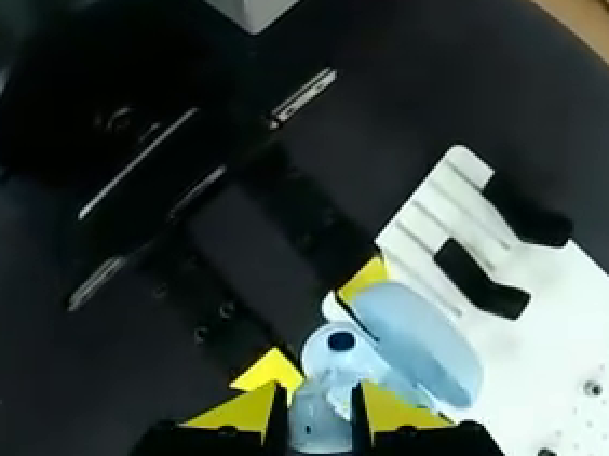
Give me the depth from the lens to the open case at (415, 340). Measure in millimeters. about 124 mm
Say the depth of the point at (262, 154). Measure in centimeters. about 15.5 cm
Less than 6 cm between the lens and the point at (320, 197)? no
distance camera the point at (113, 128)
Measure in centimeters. about 12.3 cm
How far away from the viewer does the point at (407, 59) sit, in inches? about 13.5 in
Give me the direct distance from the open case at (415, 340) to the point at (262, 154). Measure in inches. about 3.1 in
